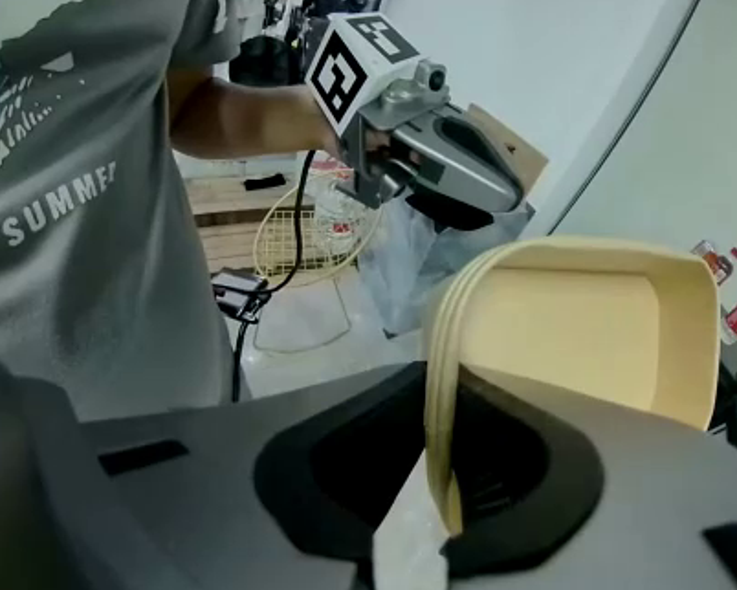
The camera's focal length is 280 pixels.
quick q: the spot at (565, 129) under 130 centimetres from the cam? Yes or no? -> Yes.
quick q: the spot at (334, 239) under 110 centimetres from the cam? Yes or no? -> No.
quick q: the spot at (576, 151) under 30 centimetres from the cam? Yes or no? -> No.
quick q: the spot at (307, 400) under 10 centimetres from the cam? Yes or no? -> Yes.
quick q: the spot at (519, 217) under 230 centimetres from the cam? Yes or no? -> Yes.
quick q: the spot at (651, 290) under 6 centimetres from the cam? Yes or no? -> No.
